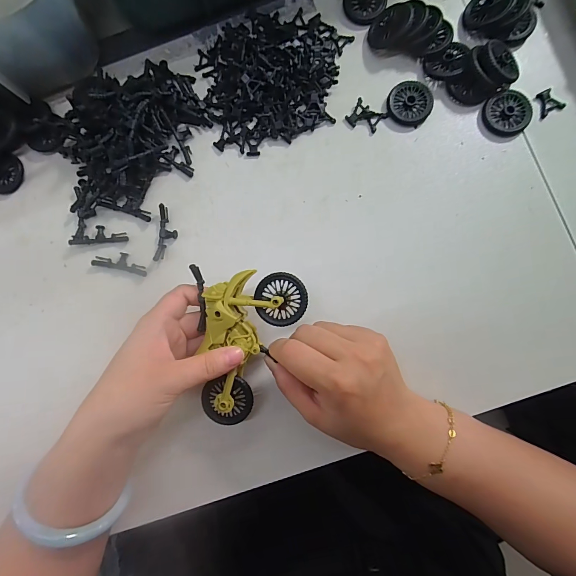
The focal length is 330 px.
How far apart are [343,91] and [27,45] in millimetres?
255

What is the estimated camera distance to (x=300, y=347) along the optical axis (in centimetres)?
20.3

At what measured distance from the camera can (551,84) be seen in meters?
0.27

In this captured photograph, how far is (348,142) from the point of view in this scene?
28.5cm

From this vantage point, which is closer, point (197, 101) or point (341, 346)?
point (341, 346)

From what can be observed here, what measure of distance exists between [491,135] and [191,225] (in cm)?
26.6

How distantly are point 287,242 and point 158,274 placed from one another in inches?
4.53

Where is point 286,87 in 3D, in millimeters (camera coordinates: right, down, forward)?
(-1, -168, 275)

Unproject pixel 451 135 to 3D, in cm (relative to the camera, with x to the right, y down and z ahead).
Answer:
(13.8, -13.0, 27.8)

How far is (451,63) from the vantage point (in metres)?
0.27

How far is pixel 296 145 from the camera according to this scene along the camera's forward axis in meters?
0.29

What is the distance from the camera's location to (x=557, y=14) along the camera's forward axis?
0.28 metres

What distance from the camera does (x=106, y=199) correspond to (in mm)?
281

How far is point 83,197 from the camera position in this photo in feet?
0.94

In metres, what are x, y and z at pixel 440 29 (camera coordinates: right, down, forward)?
(0.128, -0.216, 0.274)

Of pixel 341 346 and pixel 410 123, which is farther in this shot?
pixel 410 123

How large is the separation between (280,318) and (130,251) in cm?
15.1

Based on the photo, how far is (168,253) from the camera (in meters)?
0.28

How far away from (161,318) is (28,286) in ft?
0.52

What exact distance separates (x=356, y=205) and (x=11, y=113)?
30.9cm
